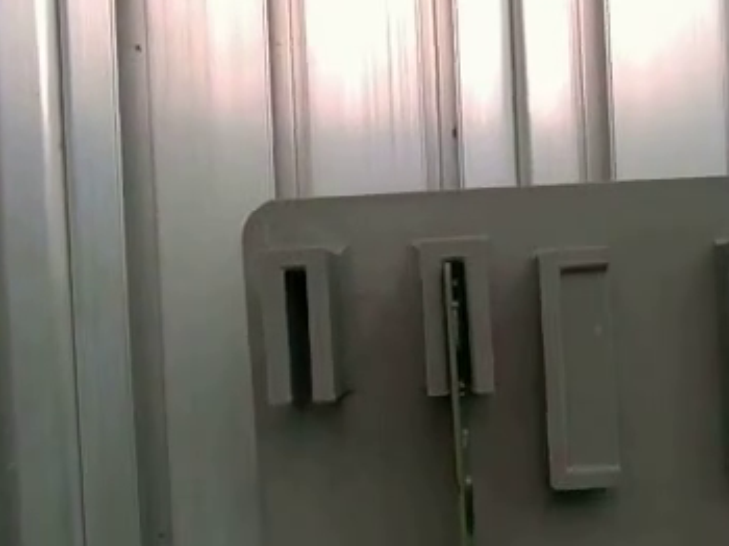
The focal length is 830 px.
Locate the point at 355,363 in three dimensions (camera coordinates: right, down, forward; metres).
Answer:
(-0.002, 0.023, 0.209)

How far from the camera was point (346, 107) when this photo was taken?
220 mm

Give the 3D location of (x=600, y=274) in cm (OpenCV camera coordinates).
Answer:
(5.7, 0.0, 19.7)

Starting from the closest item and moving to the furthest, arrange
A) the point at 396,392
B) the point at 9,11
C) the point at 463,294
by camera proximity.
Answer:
1. the point at 463,294
2. the point at 396,392
3. the point at 9,11

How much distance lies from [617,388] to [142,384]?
0.404 feet

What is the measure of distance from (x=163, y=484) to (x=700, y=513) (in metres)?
0.140

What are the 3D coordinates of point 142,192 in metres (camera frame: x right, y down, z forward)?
(-0.058, -0.021, 0.226)

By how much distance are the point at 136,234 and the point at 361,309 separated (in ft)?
0.211

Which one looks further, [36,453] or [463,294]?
[36,453]

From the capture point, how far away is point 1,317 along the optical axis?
22.5 centimetres

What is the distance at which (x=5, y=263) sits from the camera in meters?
0.225

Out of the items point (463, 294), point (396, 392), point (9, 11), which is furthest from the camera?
point (9, 11)

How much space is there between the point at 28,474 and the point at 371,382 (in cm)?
9.5

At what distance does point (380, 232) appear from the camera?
0.211 metres

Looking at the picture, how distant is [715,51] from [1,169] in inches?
7.51

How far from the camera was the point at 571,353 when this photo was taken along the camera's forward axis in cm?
19.6

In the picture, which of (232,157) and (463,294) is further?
(232,157)

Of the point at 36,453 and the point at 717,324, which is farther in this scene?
the point at 36,453

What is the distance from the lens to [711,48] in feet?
0.701

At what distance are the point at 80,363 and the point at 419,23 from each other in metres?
0.126

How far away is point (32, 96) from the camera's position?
0.745ft

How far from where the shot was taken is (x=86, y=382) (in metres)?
0.222

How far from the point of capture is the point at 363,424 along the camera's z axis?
0.682 ft
